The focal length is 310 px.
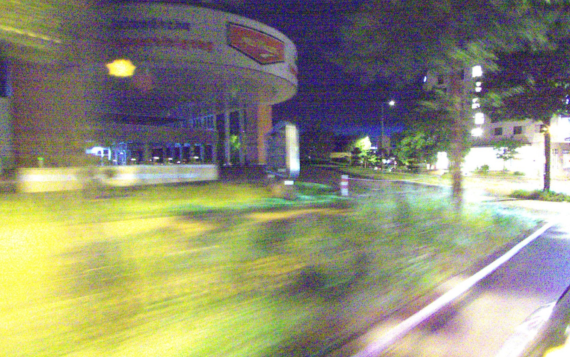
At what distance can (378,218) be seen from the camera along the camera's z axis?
7.32m

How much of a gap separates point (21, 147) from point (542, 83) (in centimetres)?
4202

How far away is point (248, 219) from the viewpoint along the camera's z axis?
788 centimetres

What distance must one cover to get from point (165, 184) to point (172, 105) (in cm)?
4314

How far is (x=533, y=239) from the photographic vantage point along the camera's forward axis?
735 cm

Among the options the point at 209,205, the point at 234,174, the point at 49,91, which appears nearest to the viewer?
the point at 209,205

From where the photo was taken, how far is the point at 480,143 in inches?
2360

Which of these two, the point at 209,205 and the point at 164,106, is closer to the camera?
the point at 209,205

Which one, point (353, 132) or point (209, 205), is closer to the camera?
point (209, 205)

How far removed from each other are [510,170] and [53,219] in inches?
2415

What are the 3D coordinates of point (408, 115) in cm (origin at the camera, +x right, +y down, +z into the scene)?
(2052, -1001, 5289)

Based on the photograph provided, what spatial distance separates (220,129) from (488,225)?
66636mm

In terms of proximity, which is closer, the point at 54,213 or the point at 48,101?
the point at 54,213

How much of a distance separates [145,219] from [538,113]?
1894cm

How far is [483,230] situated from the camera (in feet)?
21.6

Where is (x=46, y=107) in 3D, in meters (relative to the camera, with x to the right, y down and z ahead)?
(-24.44, -6.97, 31.16)

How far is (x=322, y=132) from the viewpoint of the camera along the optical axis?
240ft

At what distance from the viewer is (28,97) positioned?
3006 cm

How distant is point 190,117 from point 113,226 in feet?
214

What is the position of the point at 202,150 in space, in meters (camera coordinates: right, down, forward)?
(-17.64, -5.66, 66.12)

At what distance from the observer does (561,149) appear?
2355 inches

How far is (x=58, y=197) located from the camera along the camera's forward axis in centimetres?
953

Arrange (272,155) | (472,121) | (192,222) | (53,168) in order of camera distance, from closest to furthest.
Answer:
1. (192,222)
2. (53,168)
3. (272,155)
4. (472,121)
